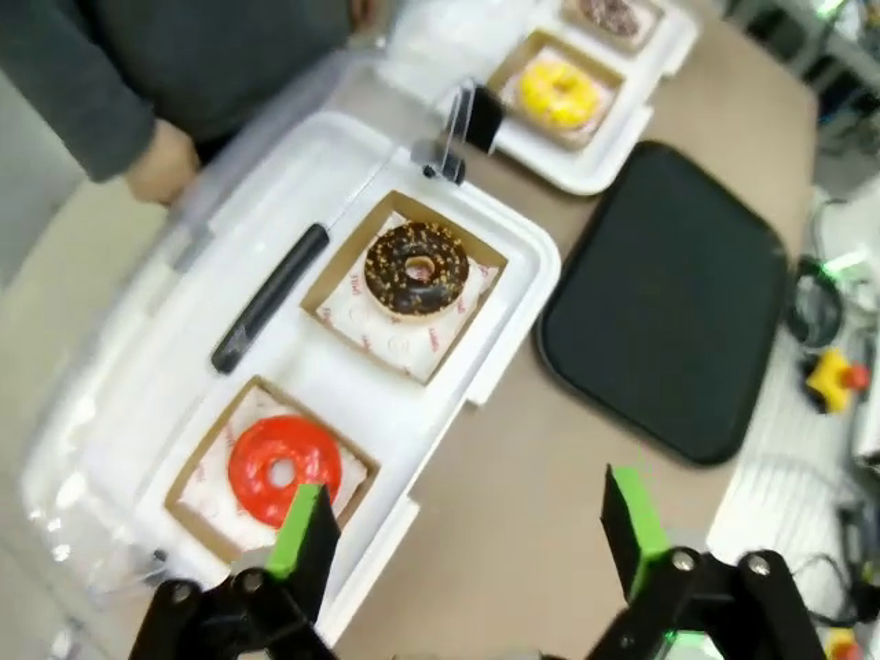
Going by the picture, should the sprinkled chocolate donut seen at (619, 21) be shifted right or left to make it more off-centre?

Right.

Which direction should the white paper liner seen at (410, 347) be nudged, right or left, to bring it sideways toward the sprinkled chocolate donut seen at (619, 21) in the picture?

Right.

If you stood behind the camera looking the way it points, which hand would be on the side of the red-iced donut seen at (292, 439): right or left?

Left.

